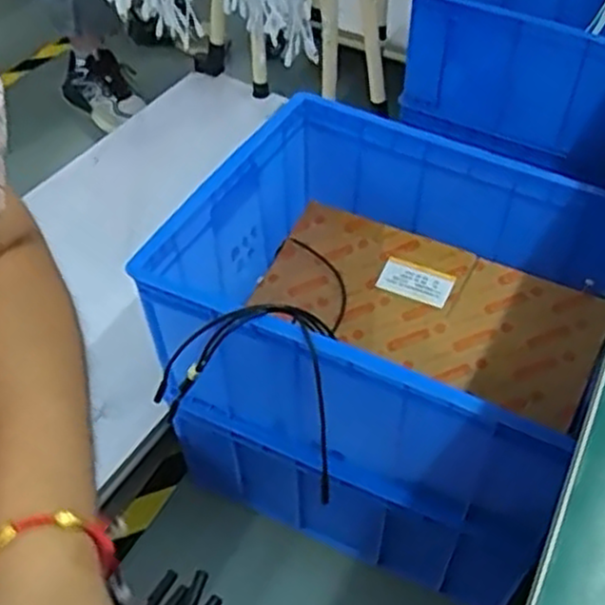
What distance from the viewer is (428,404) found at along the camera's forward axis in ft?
2.365

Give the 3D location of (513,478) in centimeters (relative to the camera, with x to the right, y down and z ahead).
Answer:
(21.8, 18.0, 72.5)

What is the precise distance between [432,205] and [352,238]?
0.400 feet

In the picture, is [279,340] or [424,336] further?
[424,336]

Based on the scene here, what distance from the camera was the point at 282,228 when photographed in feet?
3.483

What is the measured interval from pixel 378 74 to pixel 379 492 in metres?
0.857

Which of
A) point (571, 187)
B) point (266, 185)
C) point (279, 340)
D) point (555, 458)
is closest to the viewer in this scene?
point (555, 458)

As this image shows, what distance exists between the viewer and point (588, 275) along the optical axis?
94.9 cm

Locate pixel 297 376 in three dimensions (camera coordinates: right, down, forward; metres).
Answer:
(-0.002, 0.080, 0.788)

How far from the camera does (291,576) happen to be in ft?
3.376

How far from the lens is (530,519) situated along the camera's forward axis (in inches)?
29.52

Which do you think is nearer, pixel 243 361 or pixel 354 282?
pixel 243 361

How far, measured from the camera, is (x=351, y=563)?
1.027 metres

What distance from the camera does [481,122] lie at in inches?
52.05

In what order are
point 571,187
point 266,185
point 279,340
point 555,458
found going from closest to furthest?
point 555,458
point 279,340
point 571,187
point 266,185

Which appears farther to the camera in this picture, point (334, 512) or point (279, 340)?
point (334, 512)

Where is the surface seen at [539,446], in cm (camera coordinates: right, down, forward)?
(22.5, 13.6, 66.4)

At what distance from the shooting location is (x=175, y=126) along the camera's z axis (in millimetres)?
1669

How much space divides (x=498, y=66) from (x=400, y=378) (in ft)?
2.500

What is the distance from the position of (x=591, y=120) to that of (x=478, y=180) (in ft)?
1.199

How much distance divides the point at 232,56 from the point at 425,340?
34.65 inches

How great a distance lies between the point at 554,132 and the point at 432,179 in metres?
0.400

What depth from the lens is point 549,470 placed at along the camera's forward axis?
2.239 feet
